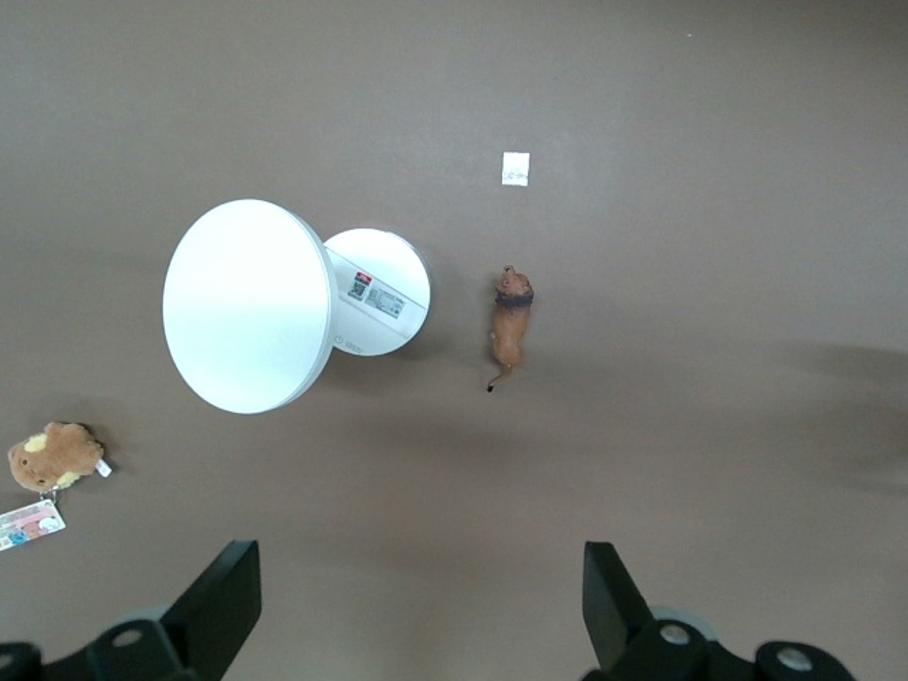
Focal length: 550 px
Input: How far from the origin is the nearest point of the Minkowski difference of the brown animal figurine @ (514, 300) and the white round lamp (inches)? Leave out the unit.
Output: 2.3
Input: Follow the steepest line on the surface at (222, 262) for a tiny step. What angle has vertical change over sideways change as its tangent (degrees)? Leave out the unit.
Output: 16
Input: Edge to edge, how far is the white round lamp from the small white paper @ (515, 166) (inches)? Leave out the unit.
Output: 4.1
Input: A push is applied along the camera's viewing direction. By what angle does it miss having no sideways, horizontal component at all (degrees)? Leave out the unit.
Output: 11
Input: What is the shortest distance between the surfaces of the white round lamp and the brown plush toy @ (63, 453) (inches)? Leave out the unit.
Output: 10.2
